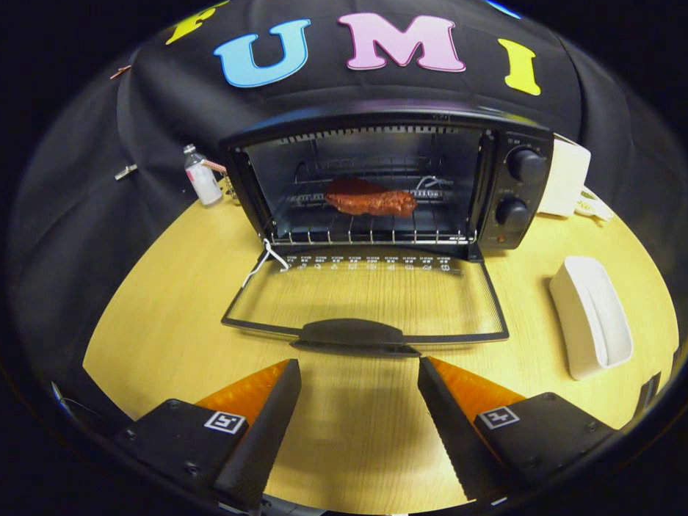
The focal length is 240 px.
distance the white cap at (x=189, y=148) to the wooden table at (x=172, y=330): 46.2 centimetres
range to the wooden table at (x=172, y=330): 25.7 centimetres
distance from the spot at (x=489, y=313) to the spot at (x=152, y=248): 67.5 centimetres
camera range to the white cap at (x=189, y=148): 42.5 centimetres
additional distance the spot at (x=166, y=167) beyond the spot at (x=292, y=276): 38.9 centimetres
the spot at (x=152, y=248) z-depth: 45.3 centimetres
